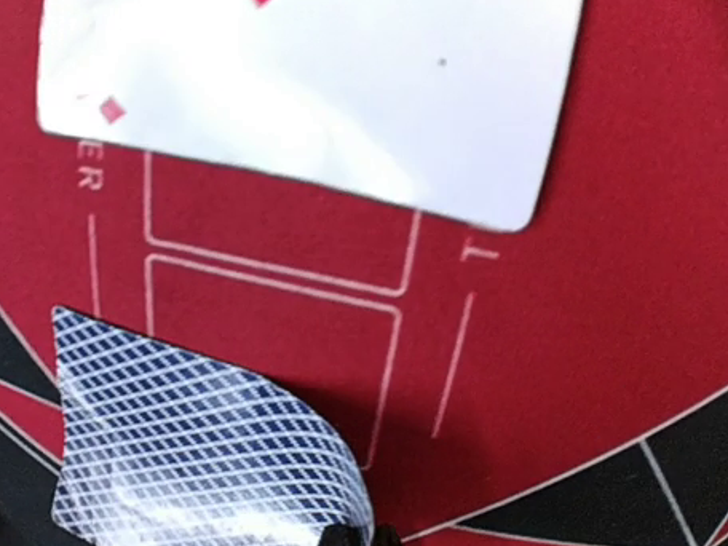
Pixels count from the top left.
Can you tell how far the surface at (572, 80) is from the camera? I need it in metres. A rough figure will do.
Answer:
about 0.07m
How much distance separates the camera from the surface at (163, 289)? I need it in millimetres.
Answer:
about 92mm
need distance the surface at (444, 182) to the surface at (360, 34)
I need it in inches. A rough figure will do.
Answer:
about 1in
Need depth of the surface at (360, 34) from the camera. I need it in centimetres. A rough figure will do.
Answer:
about 7cm
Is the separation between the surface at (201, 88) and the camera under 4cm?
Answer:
no
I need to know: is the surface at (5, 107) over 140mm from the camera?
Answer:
no
